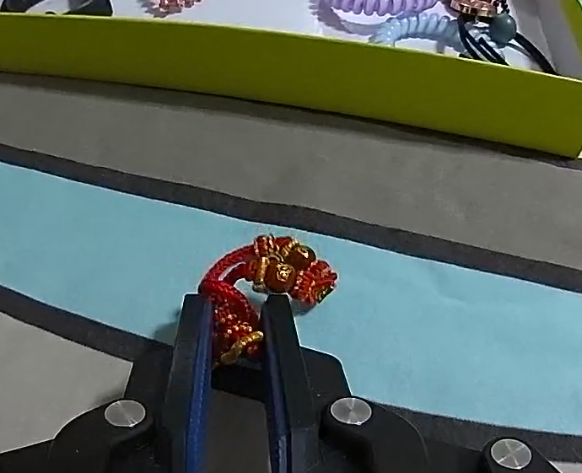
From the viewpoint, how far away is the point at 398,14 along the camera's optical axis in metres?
0.205

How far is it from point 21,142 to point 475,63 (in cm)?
16.1

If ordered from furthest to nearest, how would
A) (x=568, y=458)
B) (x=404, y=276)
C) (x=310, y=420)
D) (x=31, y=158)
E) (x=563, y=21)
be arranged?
1. (x=563, y=21)
2. (x=31, y=158)
3. (x=404, y=276)
4. (x=568, y=458)
5. (x=310, y=420)

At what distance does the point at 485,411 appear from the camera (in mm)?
122

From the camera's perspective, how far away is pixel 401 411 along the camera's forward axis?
123 mm

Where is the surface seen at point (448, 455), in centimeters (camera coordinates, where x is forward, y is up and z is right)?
(7.7, -3.6, 2.6)

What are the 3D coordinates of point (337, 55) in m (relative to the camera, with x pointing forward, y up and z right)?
(0.157, 0.057, 0.016)

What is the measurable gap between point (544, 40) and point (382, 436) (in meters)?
0.208

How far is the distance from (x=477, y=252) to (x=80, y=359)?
0.116 m

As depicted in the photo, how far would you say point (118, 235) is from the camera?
0.151 m

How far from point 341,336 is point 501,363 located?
1.76 inches

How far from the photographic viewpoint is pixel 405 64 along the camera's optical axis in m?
0.154

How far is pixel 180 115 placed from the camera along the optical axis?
0.589ft

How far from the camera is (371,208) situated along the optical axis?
0.157 m

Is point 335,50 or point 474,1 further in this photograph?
point 474,1

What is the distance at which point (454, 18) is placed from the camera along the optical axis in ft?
0.709

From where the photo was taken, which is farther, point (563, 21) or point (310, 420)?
point (563, 21)

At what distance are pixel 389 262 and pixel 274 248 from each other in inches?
1.32

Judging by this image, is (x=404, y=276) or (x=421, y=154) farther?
(x=421, y=154)

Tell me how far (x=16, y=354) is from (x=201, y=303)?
6.0 centimetres

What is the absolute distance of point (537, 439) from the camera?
0.382 feet

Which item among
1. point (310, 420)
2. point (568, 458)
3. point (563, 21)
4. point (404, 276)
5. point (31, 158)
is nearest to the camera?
point (310, 420)

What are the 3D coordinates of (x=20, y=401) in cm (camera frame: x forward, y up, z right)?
(12.0, -4.6, -7.0)
